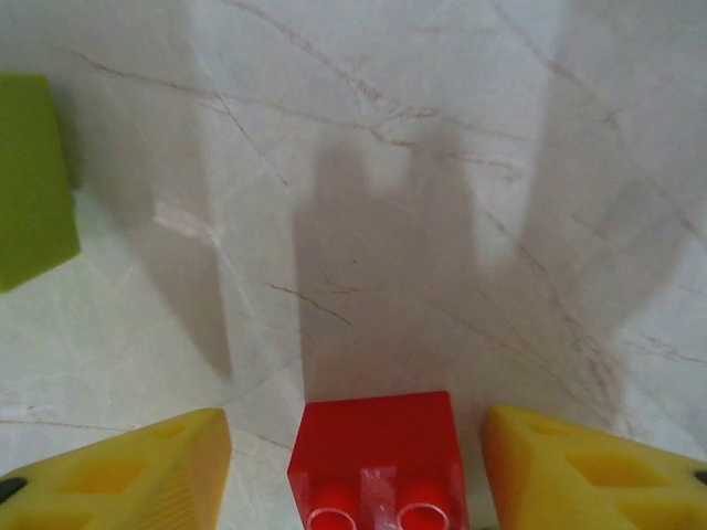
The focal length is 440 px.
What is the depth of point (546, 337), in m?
0.085
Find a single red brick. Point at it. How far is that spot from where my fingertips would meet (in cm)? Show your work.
Where the fingertips would meet: at (355, 430), depth ≈ 9.3 cm
Single red brick: at (373, 453), depth ≈ 8.0 cm
Ahead = object depth - fingertip depth = 8.0 - 9.3 = -1.3 cm
Right of the fingertips ≈ 0.3 cm
Down from the fingertips ≈ -0.1 cm
Total distance = √(ahead² + right² + down²) = √((-1.3)² + 0.3² + (-0.1)²) = 1.3 cm
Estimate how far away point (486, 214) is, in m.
0.077
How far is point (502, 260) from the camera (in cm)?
8.0
